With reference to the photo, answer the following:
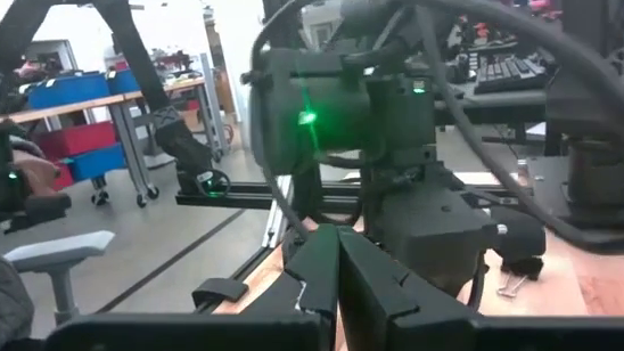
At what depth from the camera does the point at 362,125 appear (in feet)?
0.783

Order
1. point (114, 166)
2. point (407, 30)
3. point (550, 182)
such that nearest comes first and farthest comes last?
point (407, 30)
point (550, 182)
point (114, 166)

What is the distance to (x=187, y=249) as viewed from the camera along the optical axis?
224.3 cm

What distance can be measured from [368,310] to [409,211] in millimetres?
163

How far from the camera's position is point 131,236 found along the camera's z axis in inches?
100.26

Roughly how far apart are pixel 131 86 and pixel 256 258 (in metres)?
2.945

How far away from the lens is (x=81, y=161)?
2747 millimetres

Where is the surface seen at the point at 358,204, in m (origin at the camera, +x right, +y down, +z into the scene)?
(0.063, 0.040, 0.514)

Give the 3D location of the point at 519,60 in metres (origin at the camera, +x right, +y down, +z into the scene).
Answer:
(0.619, -0.341, 1.114)

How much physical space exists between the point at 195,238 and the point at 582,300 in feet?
7.517

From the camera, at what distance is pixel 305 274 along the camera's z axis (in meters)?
0.073

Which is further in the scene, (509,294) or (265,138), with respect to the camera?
(509,294)

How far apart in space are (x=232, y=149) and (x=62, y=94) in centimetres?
174.1

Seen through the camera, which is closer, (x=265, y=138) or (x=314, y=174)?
(x=265, y=138)

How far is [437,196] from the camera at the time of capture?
0.238 metres

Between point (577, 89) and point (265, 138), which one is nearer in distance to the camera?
point (265, 138)

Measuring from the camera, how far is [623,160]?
39.4cm

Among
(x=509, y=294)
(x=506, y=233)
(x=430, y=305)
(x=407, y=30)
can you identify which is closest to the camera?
(x=430, y=305)

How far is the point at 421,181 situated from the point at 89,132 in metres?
3.139

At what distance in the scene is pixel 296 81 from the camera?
22.2cm

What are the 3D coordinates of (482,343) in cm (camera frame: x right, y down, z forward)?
(1.7, 1.6, 3.6)

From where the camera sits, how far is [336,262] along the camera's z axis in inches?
3.16

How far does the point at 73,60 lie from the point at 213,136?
1.811 m
